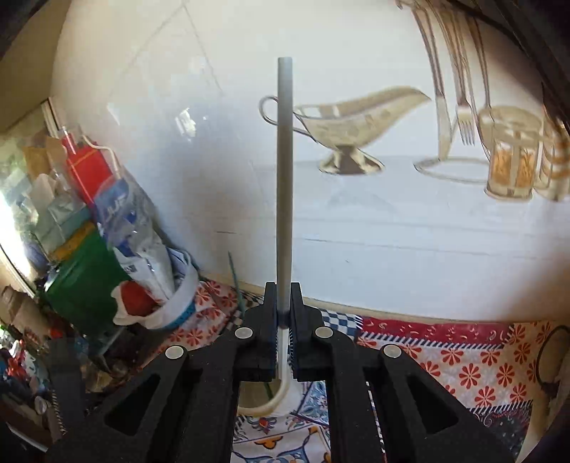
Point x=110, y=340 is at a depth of 34.5 centimetres.
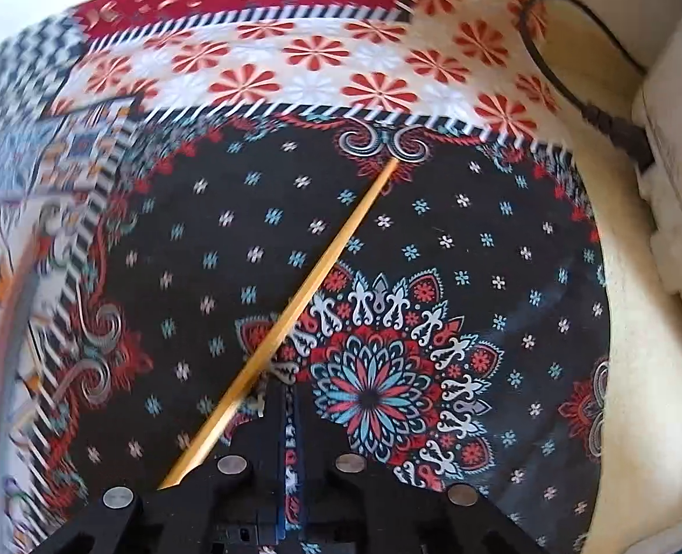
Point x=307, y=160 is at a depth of 17.7 centimetres.
